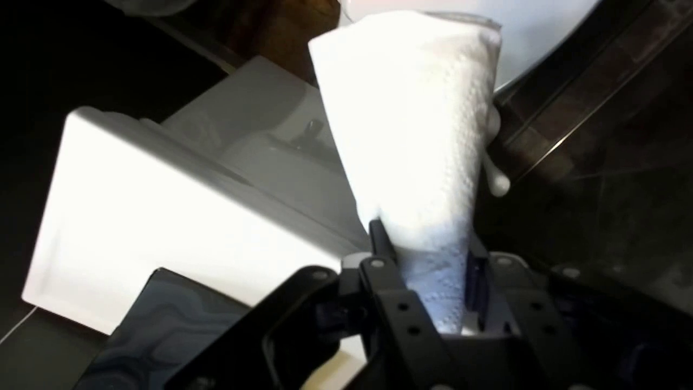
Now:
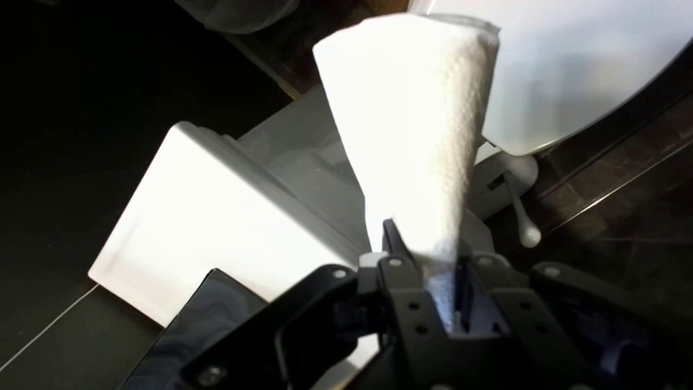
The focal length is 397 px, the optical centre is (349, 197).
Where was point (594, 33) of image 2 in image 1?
out of view
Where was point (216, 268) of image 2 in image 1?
[161, 268]
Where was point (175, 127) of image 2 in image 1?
[75, 114]
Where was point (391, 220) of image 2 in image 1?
moved
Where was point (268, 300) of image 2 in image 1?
[226, 292]
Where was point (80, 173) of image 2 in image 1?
[0, 189]
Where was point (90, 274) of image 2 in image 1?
[24, 297]
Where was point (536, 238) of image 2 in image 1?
[505, 186]
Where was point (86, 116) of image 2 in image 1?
[0, 126]
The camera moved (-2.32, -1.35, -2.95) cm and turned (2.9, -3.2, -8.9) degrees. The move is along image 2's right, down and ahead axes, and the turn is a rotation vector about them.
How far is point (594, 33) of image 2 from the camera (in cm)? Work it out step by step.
Match in image 1: out of view, so can't triangulate
Estimated depth ~ 51.8 cm
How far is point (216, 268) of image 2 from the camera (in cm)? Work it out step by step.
Match in image 1: (161, 268)
Lens distortion: small
Without the rotation = (161, 268) rotated by (-2.9, 3.2, 8.9) degrees = (176, 259)
Disparity in x = 176 - 216 = -40 px
Pixels from centre = 176 - 349 = -173 px
Depth = (focal length * move right - pixels from centre * move ahead) / disparity = (397 * (-2.32) - (-173) * (-2.95)) / (-40) = (-921.04 - 510.35) / (-40) = -1431.39 / (-40) = 35.8 cm
